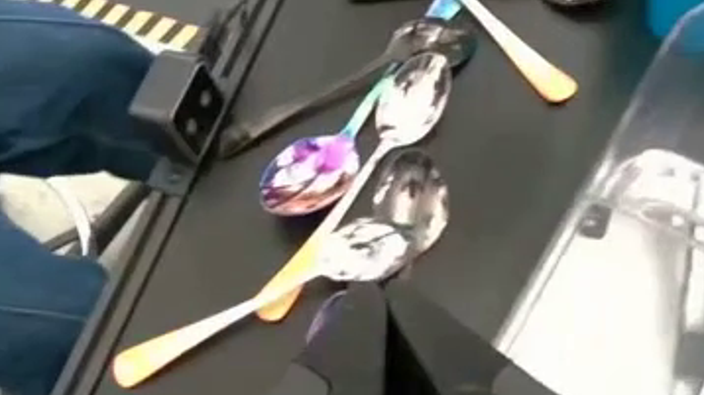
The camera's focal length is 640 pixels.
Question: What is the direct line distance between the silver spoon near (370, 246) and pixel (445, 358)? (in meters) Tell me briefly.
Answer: Around 0.241 metres.

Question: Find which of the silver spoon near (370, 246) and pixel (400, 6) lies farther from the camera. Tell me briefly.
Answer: Pixel (400, 6) is more distant.

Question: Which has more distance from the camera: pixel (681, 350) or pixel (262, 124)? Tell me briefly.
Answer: Pixel (262, 124).

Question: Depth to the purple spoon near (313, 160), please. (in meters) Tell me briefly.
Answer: Around 0.333 metres.

